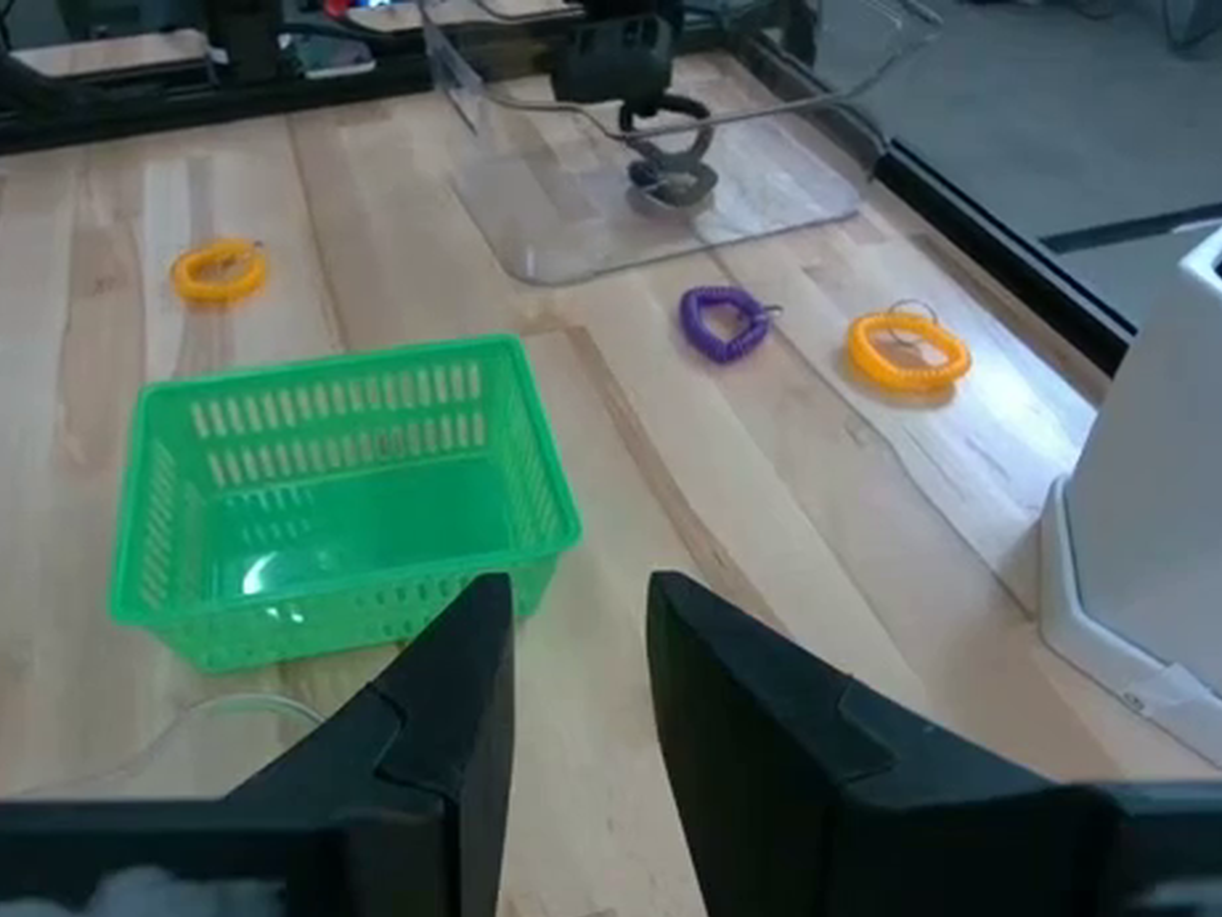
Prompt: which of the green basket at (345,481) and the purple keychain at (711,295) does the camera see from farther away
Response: I think the purple keychain.

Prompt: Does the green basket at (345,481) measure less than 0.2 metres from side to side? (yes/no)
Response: yes

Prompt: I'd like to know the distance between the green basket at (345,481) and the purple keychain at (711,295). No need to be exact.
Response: About 0.22 metres apart.

